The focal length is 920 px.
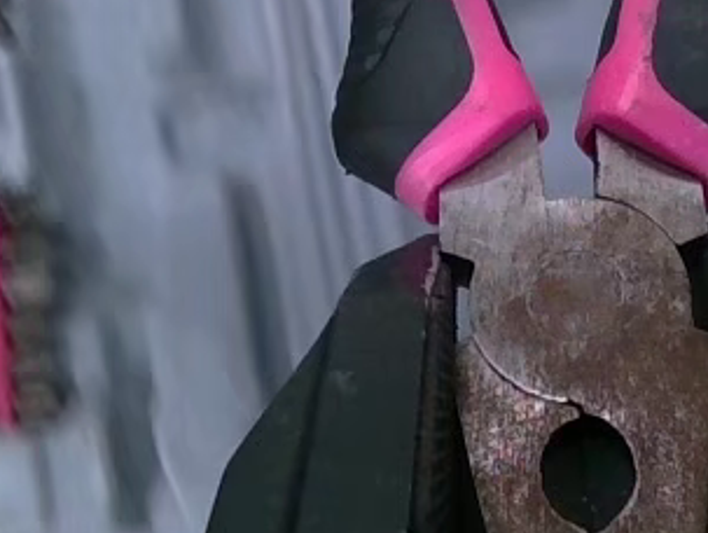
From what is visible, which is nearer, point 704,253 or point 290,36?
point 704,253

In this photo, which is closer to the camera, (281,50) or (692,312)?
(692,312)

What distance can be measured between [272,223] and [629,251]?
0.360ft

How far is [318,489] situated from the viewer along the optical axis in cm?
6.3

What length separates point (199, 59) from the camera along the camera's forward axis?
0.193 meters

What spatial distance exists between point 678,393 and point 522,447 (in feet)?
0.049

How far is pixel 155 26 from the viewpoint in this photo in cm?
19.6

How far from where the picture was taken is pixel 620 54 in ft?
0.276

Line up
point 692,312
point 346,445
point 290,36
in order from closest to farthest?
1. point 346,445
2. point 692,312
3. point 290,36

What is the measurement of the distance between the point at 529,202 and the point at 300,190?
0.326ft

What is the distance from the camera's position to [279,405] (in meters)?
0.072

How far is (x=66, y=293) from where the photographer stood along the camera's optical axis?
197mm

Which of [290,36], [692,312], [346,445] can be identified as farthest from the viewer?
[290,36]

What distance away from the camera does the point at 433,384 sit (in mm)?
71

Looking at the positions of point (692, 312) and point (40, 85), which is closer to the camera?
point (692, 312)

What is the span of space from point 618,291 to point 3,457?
14.8 cm

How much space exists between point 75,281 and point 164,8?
60 millimetres

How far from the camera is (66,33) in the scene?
0.201m

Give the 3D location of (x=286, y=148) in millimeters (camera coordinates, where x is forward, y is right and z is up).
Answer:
(181, -13, 23)

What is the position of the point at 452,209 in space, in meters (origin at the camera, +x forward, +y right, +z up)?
(0.085, 0.009, 0.005)

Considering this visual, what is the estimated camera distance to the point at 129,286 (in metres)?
0.194

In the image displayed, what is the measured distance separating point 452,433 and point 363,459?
1.6 centimetres

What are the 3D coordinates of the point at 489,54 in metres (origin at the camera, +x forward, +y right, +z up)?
(0.084, 0.013, 0.020)
